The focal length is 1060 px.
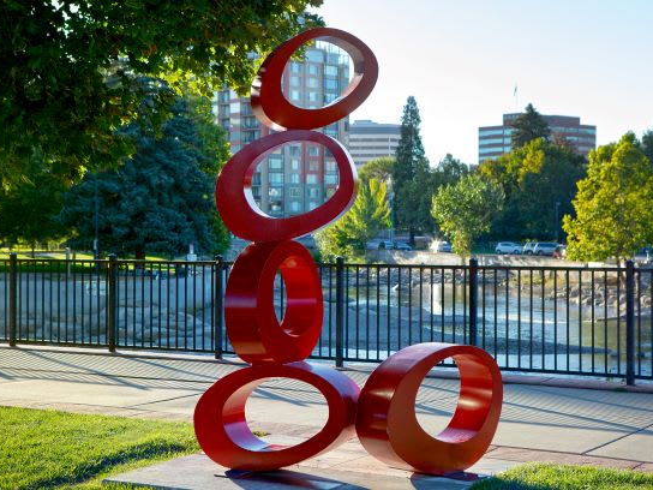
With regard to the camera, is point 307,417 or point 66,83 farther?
point 307,417

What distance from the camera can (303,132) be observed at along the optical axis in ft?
25.1

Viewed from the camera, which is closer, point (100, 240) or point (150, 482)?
point (150, 482)

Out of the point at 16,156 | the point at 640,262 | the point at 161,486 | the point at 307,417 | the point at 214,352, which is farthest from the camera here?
the point at 640,262

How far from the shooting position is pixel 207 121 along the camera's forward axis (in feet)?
216

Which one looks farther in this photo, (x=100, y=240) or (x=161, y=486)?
(x=100, y=240)

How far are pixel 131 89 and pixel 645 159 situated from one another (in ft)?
181

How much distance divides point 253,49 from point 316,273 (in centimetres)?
334

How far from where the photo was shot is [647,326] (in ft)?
135

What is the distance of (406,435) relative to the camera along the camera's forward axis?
6844 mm

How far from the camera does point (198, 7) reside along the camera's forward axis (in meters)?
7.69

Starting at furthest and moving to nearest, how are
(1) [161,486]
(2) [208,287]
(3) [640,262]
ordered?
(3) [640,262] → (2) [208,287] → (1) [161,486]

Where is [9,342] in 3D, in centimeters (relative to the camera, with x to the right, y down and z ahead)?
(-482, 149, 1608)

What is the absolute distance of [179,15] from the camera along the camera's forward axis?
8.09 metres

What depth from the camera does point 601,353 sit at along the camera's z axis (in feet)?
85.8

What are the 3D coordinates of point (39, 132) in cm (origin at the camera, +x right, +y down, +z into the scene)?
(-205, -80, 755)

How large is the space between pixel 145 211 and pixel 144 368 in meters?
34.4

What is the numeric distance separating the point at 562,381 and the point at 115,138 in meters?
6.08

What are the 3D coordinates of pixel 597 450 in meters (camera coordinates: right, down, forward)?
(2.09, 1.59, 8.22)

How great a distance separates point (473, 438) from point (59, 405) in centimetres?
480

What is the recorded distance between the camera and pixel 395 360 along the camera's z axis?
708 cm

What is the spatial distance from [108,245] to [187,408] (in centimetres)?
3872

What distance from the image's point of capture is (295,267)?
302 inches
